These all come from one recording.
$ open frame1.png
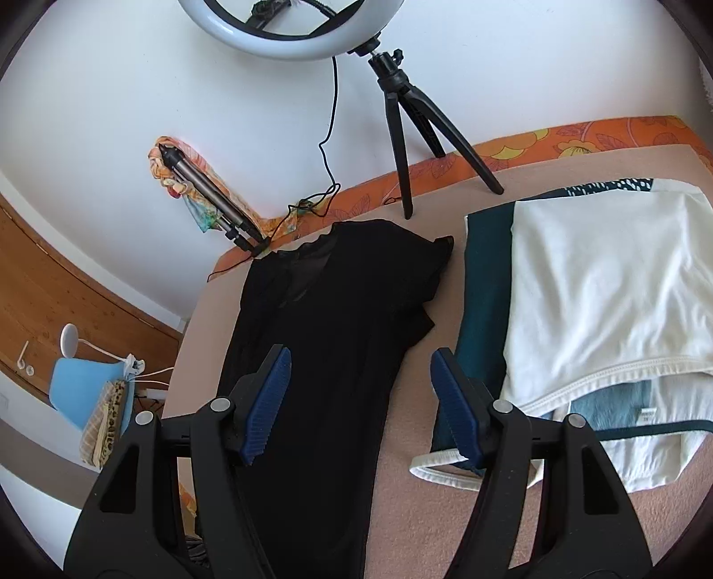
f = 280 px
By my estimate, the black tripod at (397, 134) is 27.1 centimeters from the camera.
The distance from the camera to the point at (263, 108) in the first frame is 35.6 centimeters.
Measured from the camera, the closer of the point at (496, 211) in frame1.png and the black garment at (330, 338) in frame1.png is the point at (496, 211) in frame1.png.
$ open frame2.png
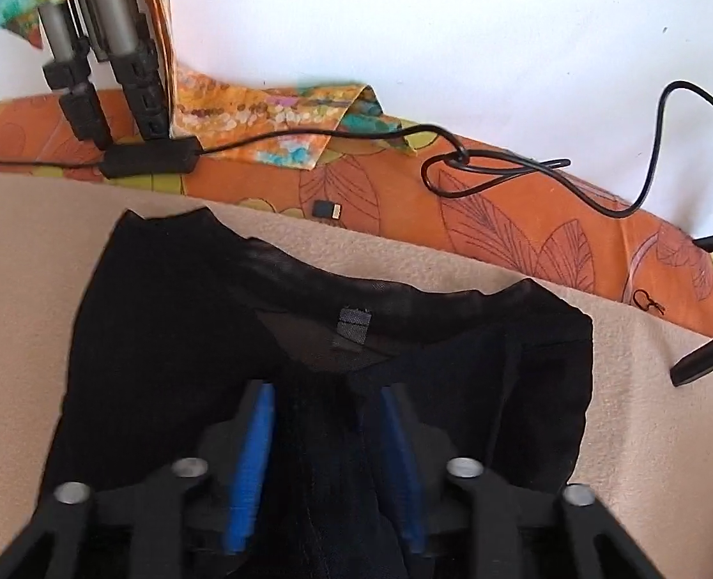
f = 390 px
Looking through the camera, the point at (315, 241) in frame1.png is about 44.4 centimeters away.
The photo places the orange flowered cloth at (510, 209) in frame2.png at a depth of 21.0 centimeters.
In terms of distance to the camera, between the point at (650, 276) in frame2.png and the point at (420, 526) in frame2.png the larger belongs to the point at (650, 276) in frame2.png.
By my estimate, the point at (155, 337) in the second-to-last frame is 143.3 centimeters from the camera.
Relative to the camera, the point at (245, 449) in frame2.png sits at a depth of 8.0 centimeters.
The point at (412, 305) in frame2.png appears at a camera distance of 17.6 centimeters.
